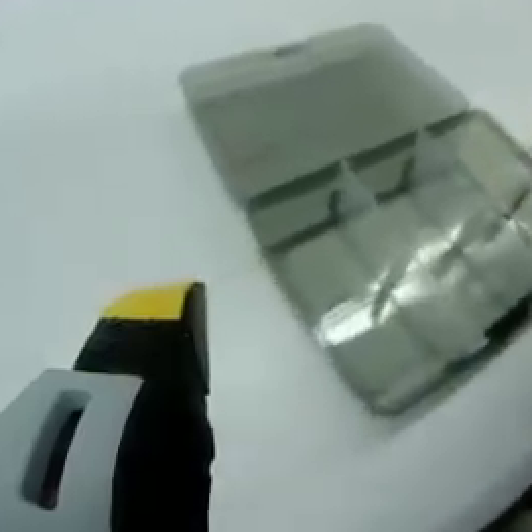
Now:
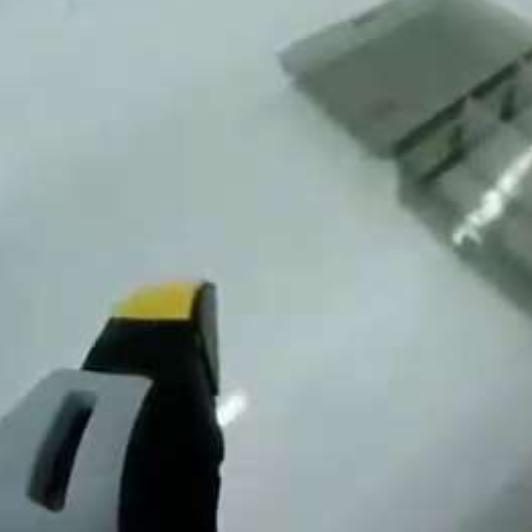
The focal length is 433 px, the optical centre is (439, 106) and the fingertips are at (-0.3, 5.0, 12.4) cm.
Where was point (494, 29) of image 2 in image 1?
[416, 89]
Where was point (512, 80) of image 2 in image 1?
[412, 149]
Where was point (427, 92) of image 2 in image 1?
[317, 144]
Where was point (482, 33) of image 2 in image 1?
[403, 91]
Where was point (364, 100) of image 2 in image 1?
[253, 140]
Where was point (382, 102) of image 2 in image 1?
[269, 146]
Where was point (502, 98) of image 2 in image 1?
[401, 167]
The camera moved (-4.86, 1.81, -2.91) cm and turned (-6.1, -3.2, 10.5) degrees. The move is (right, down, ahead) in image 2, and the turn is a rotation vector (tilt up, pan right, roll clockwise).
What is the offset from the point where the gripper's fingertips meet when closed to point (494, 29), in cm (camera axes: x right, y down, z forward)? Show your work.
Same point in image 1: (416, 89)
Lens distortion: small
Without the rotation = (416, 89) rotated by (6.1, 3.2, -10.5) degrees = (433, 45)
Shift in x = 433 − 494 = -61 px
Pixels from centre = 433 − 439 = -6 px
Depth = (focal length × move right − pixels from centre × move ahead) / shift = (433 × (-4.86) − (-6) × (-2.91)) / (-61) = (-2104.38 − 17.46) / (-61) = -2121.84 / (-61) = 34.8 cm
Right of the camera = (x − centre x) × depth / focal length = (494 − 439) × 34.8 / 433 = 4.4 cm
Down from the camera = (y − centre y) × depth / focal length = (29 − 106) × 34.8 / 433 = -6.2 cm
Offset = (right, down, depth) − fingertips = (4.4, -6.2, 34.8) − (-0.3, 5.0, 12.4) = (4.7, -11.2, 22.4) cm
Between the fingers? no
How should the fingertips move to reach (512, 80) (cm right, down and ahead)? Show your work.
Same point in image 1: (412, 149)
Lens distortion: small
Without the rotation = (412, 149) rotated by (6.1, 3.2, -10.5) degrees = (440, 105)
Shift in x = 440 − 512 = -72 px
Pixels from centre = 440 − 439 = 1 px
Depth = (focal length × move right − pixels from centre × move ahead) / shift = (433 × (-4.86) − 1 × (-2.91)) / (-72) = (-2104.38 − (-2.91)) / (-72) = -2101.47 / (-72) = 29.2 cm
Right of the camera = (x − centre x) × depth / focal length = (512 − 439) × 29.2 / 433 = 4.9 cm
Down from the camera = (y − centre y) × depth / focal length = (80 − 106) × 29.2 / 433 = -1.8 cm
Offset = (right, down, depth) − fingertips = (4.9, -1.8, 29.2) − (-0.3, 5.0, 12.4) = (5.2, -6.8, 16.8) cm
Between the fingers? no
